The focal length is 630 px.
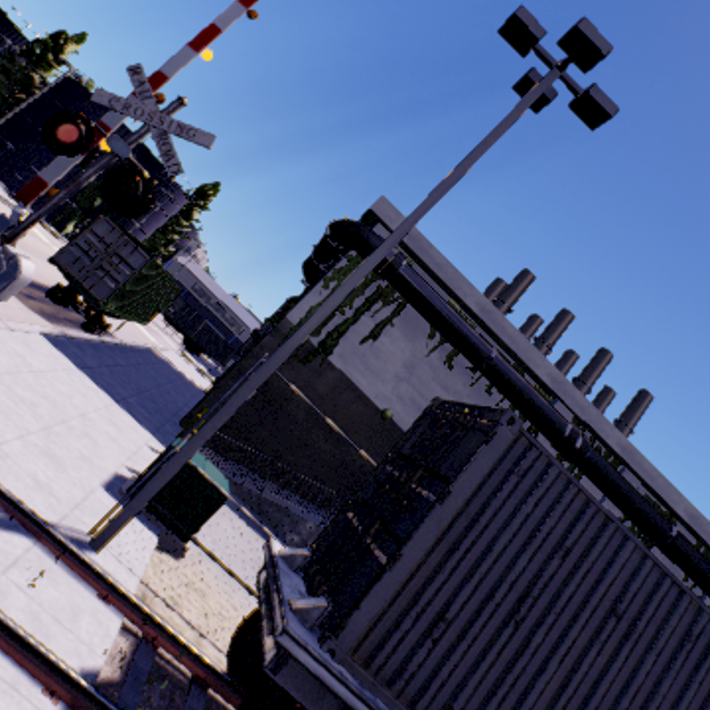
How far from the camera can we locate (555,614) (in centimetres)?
641

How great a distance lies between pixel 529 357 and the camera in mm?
24281

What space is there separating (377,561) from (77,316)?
2434 centimetres

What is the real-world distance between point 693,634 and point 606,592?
3.52 feet

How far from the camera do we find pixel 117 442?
45.9 feet

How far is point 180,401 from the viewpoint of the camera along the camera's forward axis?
28.3 meters

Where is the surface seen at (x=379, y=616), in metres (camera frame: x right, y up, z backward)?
(0.28, -2.24, -6.13)

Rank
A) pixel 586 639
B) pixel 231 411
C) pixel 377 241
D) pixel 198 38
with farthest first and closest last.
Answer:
pixel 377 241
pixel 198 38
pixel 231 411
pixel 586 639

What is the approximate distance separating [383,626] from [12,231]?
790 cm

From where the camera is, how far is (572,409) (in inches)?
968

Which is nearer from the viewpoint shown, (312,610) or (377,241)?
(312,610)

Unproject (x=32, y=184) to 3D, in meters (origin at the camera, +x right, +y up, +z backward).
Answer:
(-4.91, 2.74, -10.13)

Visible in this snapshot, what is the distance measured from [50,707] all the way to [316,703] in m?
2.02

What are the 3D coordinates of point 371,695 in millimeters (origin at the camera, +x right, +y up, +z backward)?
(214, -2845, -6074)

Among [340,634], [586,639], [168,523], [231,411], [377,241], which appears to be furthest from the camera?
[377,241]

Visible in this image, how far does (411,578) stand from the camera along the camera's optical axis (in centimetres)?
619

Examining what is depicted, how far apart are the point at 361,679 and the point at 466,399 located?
19330 millimetres

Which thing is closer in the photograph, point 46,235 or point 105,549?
point 105,549

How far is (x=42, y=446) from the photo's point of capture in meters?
10.3

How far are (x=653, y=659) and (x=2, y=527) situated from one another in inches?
264

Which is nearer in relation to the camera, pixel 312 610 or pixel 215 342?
pixel 312 610

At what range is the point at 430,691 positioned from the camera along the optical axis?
20.3 ft

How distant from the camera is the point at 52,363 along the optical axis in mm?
15280
